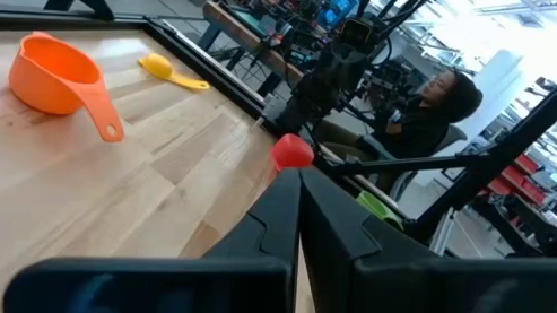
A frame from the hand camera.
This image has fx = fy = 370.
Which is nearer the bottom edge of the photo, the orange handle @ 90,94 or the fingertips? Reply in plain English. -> The fingertips are closer to the bottom edge than the orange handle @ 90,94.
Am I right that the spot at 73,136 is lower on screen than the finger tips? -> No.
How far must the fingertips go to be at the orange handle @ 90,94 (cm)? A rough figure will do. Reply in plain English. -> About 31 centimeters from the orange handle @ 90,94.
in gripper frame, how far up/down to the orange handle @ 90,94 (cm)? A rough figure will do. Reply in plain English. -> Shift 4 centimeters down.
